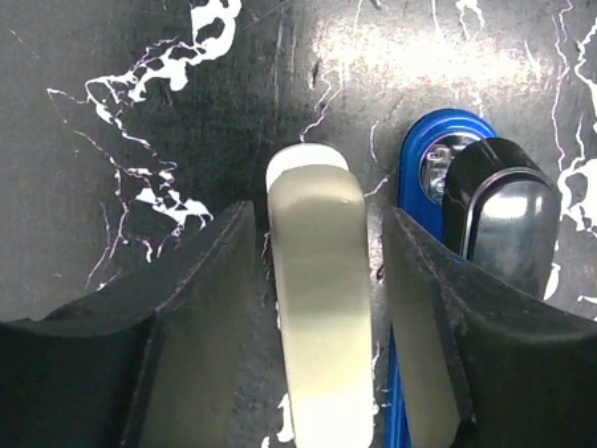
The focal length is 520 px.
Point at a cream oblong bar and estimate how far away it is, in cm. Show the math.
Location: (316, 207)
Endpoints: (279, 306), (369, 299)
Span in the image = sqrt((369 - 279)^2 + (306 - 299)^2) = 90 px
True span ≈ 2.7 cm
Depth = focal length * true span / span in the image = 520 * 2.7 / 90 = 15.6 cm
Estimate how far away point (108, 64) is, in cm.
18.0
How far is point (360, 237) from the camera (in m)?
0.148
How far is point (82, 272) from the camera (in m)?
0.194
